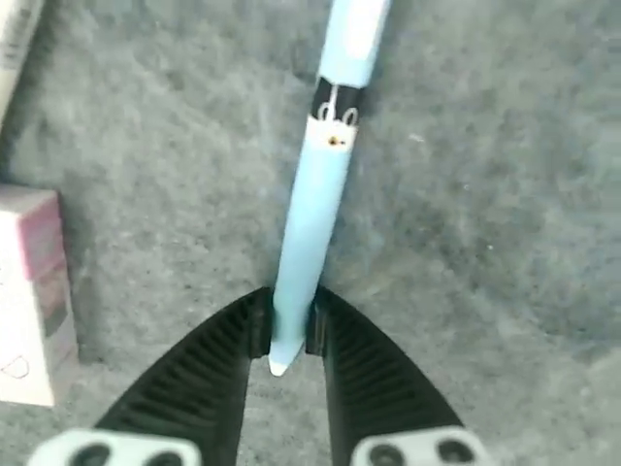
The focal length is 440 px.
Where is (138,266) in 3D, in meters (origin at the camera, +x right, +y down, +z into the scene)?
(-0.048, 0.009, 0.117)

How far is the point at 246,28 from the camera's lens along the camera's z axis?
0.092 metres

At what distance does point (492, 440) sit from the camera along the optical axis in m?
0.140

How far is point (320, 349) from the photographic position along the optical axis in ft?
0.374

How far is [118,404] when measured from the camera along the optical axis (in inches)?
3.26

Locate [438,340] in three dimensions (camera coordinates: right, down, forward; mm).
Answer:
(33, 30, 124)

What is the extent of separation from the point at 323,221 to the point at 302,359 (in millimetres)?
48

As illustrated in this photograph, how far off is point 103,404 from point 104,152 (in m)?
0.084

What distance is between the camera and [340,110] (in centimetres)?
8.7

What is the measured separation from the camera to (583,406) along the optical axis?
13.3 cm

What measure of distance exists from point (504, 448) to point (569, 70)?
0.114 meters

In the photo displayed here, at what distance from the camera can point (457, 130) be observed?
100mm

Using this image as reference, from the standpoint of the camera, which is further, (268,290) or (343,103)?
(268,290)

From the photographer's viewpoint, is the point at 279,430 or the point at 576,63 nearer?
the point at 576,63

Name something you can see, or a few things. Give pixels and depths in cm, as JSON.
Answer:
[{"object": "pink-and-white eraser", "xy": [34, 291], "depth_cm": 10.4}, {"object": "light-blue pen", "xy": [315, 209], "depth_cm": 9.8}]

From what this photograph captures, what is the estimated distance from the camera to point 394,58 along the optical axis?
94mm

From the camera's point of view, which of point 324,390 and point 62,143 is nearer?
point 62,143

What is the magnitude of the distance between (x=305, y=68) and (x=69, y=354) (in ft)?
0.337
